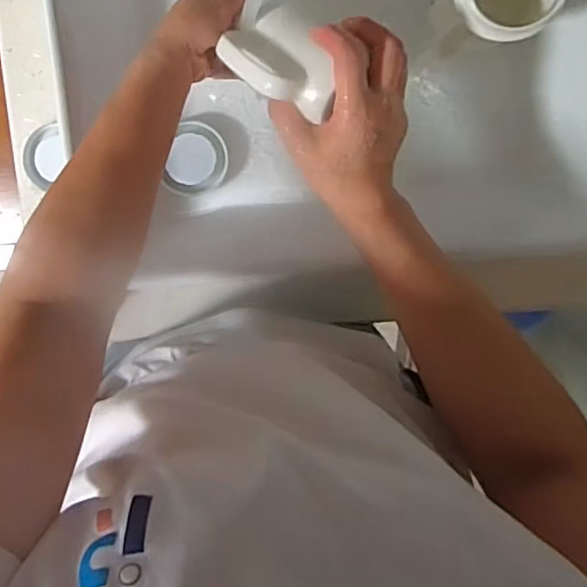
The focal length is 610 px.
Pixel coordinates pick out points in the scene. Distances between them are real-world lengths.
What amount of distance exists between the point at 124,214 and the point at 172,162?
7.80 inches

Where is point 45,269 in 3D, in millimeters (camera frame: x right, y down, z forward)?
(-153, -15, 352)

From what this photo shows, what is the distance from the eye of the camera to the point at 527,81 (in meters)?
0.585

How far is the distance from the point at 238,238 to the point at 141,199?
0.220 metres

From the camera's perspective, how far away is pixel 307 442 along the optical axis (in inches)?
12.75

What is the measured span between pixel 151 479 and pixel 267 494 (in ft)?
0.173

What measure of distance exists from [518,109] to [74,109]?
1.372ft

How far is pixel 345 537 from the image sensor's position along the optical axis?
267 millimetres

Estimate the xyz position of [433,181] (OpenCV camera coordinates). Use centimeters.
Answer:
(12.9, -11.4, 61.6)

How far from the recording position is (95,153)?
38.2cm

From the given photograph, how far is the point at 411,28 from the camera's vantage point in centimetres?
57.0

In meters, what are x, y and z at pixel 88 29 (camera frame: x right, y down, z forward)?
(-0.195, -0.253, 0.522)

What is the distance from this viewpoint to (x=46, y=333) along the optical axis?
13.64 inches

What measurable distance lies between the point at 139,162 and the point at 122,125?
0.093 feet

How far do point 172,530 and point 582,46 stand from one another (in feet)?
1.667

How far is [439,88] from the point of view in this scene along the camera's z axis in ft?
1.960

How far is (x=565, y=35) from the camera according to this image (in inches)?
21.71

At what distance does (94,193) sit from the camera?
0.374 m
